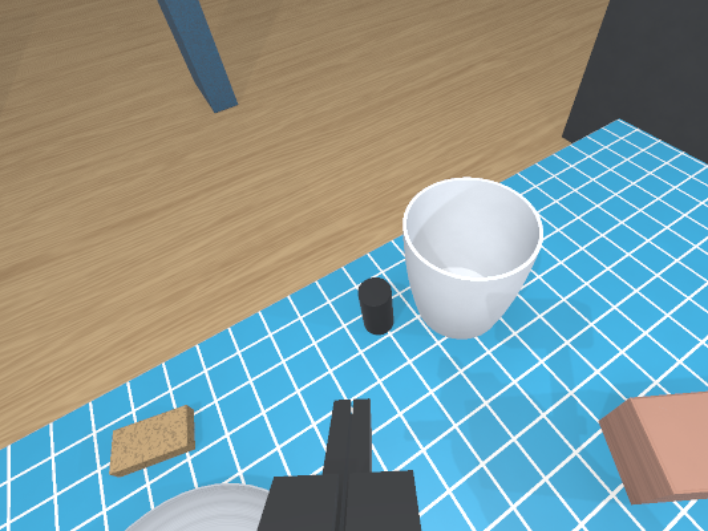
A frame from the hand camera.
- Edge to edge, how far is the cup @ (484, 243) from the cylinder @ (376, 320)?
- 1.5 cm
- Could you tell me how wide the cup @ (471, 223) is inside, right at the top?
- 8.7 cm
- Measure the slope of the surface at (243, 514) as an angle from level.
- 21°
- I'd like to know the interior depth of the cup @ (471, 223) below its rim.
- 9.9 cm
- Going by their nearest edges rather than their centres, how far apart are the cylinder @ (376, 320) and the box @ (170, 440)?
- 14.4 cm
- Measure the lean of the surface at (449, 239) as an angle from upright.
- 7°
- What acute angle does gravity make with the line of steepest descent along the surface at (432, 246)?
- 7°
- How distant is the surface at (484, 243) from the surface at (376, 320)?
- 11.2 cm
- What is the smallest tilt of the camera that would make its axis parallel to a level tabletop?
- 54°
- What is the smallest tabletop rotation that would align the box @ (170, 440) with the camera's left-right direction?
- 17°
